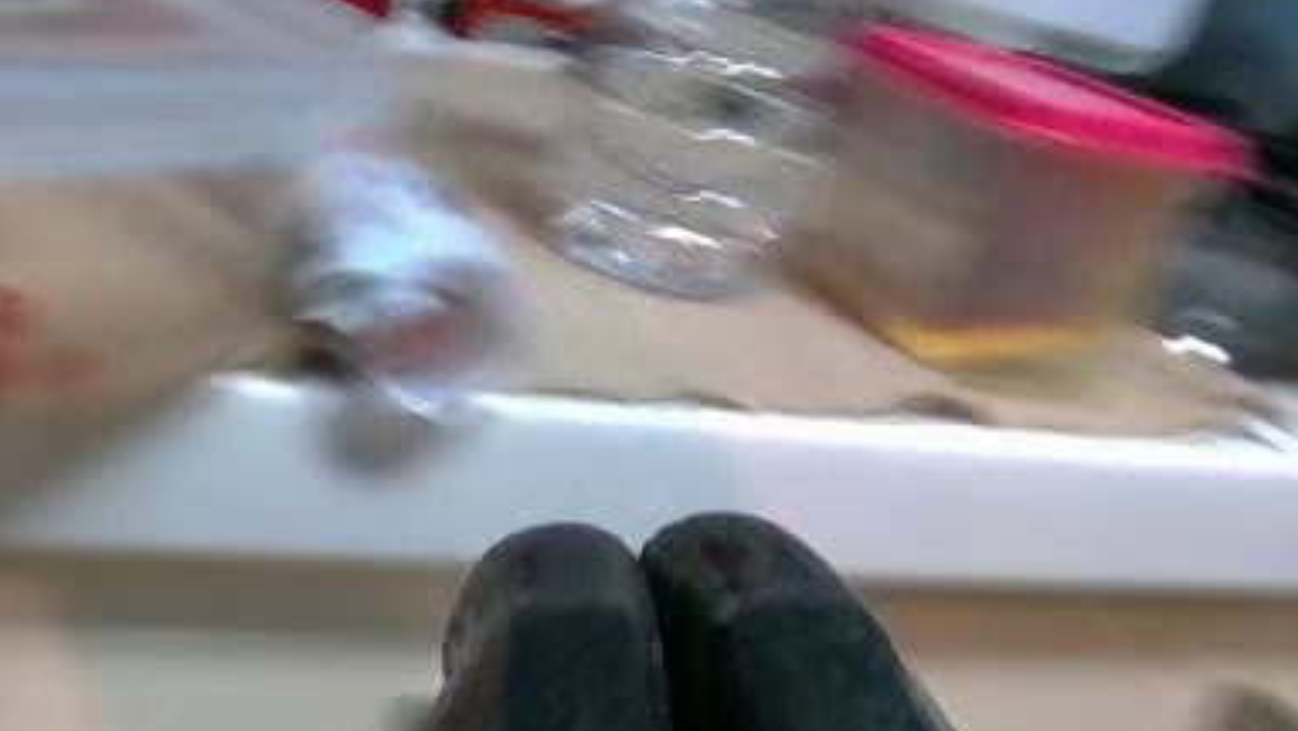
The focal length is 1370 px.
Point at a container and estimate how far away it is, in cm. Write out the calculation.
Position in the image: (1007, 198)
Endpoints: (838, 172), (1164, 257)
Size in pixels = √((1164 − 838)² + (257 − 172)²) = 337 px
True size ≈ 7.8 cm
Distance from the camera = focal length × true size ÷ size in pixels = 1370 × 7.8 ÷ 337 = 31.7 cm
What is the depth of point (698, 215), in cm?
32.8
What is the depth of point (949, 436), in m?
0.295
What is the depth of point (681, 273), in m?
0.330
